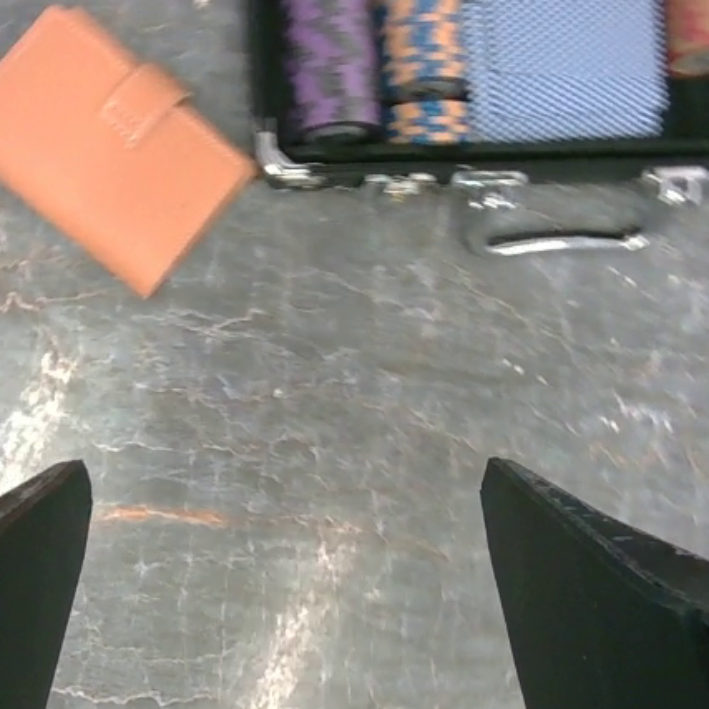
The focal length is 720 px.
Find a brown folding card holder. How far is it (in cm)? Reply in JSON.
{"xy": [73, 123], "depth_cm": 29.5}
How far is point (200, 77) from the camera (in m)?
0.33
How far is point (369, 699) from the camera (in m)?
0.34
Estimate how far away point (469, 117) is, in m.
0.31
